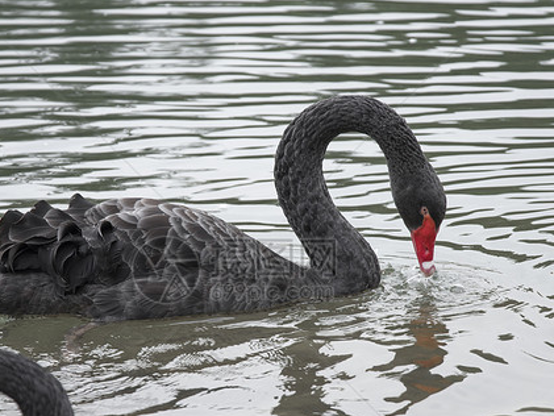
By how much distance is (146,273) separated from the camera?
21.6ft

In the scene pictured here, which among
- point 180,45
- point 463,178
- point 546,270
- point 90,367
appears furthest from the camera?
point 180,45

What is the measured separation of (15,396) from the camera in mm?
4033

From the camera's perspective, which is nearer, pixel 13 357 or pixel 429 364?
pixel 13 357

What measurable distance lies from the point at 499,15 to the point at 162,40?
358 centimetres

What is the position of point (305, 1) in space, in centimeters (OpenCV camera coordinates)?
(32, -232, 1475)

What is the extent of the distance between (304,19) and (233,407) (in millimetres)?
8753

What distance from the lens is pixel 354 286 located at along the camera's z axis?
705 cm

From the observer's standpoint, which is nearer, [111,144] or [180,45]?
[111,144]

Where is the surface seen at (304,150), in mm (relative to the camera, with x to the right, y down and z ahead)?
(155, -322, 7330)

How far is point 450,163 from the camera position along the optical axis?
30.0ft

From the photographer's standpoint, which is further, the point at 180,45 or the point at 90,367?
the point at 180,45

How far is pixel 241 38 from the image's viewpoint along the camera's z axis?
513 inches

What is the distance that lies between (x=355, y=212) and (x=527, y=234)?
118 centimetres

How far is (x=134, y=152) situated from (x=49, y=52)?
338 centimetres

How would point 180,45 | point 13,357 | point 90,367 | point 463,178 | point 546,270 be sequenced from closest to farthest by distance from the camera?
1. point 13,357
2. point 90,367
3. point 546,270
4. point 463,178
5. point 180,45

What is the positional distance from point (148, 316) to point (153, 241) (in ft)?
1.28

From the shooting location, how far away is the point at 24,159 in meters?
9.18

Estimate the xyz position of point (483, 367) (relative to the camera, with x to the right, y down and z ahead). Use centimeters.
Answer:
(95, 74, 598)

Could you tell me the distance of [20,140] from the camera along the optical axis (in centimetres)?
965

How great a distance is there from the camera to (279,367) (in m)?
6.06

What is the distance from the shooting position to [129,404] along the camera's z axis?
5.57 m

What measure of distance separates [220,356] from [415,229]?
148 cm
